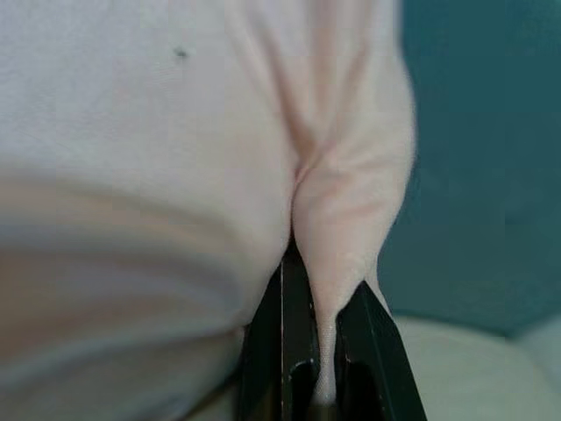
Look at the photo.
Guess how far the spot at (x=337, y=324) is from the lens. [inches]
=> 2.8 inches
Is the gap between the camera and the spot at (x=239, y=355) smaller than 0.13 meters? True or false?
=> true
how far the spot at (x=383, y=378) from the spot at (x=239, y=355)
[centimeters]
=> 2.9 centimeters
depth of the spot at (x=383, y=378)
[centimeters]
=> 6.3 centimeters
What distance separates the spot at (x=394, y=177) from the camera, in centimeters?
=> 9.7 centimeters
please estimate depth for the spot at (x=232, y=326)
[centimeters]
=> 7.5 centimeters
